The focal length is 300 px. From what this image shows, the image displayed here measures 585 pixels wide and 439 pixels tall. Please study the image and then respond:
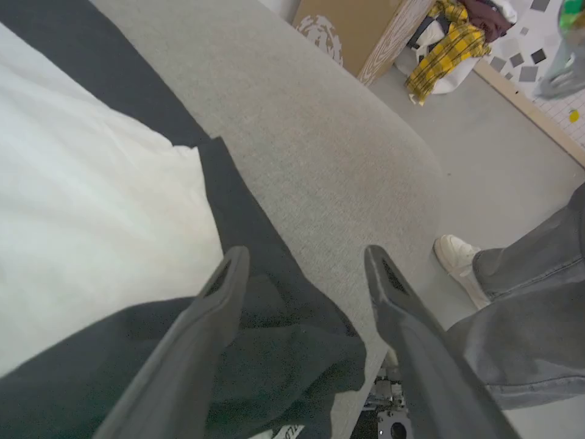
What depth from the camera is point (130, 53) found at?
9.15 inches

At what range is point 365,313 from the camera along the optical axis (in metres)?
0.208

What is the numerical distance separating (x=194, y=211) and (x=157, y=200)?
0.070 feet

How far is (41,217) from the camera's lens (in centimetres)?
15.5

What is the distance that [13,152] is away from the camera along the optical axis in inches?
6.48

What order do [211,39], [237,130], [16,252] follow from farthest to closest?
[211,39] > [237,130] > [16,252]

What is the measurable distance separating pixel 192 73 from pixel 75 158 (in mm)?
121

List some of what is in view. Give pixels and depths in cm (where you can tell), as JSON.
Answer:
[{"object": "yellow plaid cloth", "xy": [447, 48]}, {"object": "white shoe", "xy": [457, 256], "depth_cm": 86.4}, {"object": "cardboard box", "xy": [350, 24]}]

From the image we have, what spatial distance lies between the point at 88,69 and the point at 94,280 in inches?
6.03

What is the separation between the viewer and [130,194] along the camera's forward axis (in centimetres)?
17.8

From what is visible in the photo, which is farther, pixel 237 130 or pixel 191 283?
pixel 237 130

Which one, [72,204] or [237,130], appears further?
[237,130]

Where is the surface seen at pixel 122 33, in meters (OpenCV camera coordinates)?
(-0.138, -0.152, 0.247)

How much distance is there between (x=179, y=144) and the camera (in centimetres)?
20.5

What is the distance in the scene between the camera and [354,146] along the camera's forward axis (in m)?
0.288

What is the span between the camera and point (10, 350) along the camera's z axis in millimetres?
129

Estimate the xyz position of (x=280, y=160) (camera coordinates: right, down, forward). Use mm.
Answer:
(-9, -47, 240)

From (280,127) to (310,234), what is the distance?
3.97 inches
